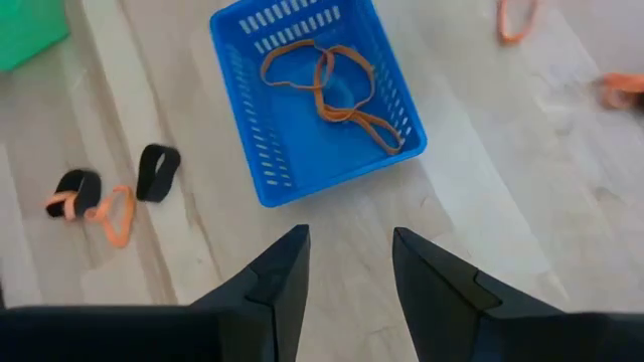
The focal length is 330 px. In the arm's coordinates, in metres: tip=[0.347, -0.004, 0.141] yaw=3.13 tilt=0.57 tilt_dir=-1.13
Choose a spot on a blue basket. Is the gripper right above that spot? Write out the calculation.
Blue basket: at (309, 154)
Where the gripper would land: (388, 235)
Error right in the picture ≈ -0.062 m
Error up in the picture ≈ 0.066 m
Picture right, in the arm's axes = (cos(yaw), sin(yaw)) = (cos(3.13), sin(3.13)) = (-1.000, 0.012)
Picture up, in the arm's axes = (-sin(yaw), cos(yaw)) = (-0.012, -1.000)
Move = error right × picture right + error up × picture up = -0.062 × (-1.000, 0.012) + 0.066 × (-0.012, -1.000) = (0.061, -0.067) m
Goal = tip + move = (0.347, -0.004) + (0.061, -0.067) = (0.408, -0.071) m
Distance to move = √(0.061² + (-0.067)²) = 0.091 m
Lined up (within 0.02 m)? 0.091 ≥ 0.02, so no
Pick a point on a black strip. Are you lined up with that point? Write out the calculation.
Black strip: at (155, 179)
Where the gripper would land: (388, 235)
Error right in the picture ≈ -0.196 m
Error up in the picture ≈ 0.048 m
Picture right, in the arm's axes = (cos(yaw), sin(yaw)) = (cos(3.13), sin(3.13)) = (-1.000, 0.012)
Picture up, in the arm's axes = (-sin(yaw), cos(yaw)) = (-0.012, -1.000)
Move = error right × picture right + error up × picture up = -0.196 × (-1.000, 0.012) + 0.048 × (-0.012, -1.000) = (0.195, -0.050) m
Goal = tip + move = (0.347, -0.004) + (0.195, -0.050) = (0.542, -0.054) m
Distance to move = √(0.195² + (-0.050)²) = 0.201 m
Lined up (within 0.02 m)? 0.201 ≥ 0.02, so no
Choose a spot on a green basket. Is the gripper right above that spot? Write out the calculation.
Green basket: at (32, 18)
Where the gripper would land: (388, 235)
Error right in the picture ≈ -0.324 m
Error up in the picture ≈ 0.203 m
Picture right, in the arm's axes = (cos(yaw), sin(yaw)) = (cos(3.13), sin(3.13)) = (-1.000, 0.012)
Picture up, in the arm's axes = (-sin(yaw), cos(yaw)) = (-0.012, -1.000)
Move = error right × picture right + error up × picture up = -0.324 × (-1.000, 0.012) + 0.203 × (-0.012, -1.000) = (0.322, -0.207) m
Goal = tip + move = (0.347, -0.004) + (0.322, -0.207) = (0.669, -0.211) m
Distance to move = √(0.322² + (-0.207)²) = 0.383 m
Lined up (within 0.02 m)? 0.383 ≥ 0.02, so no
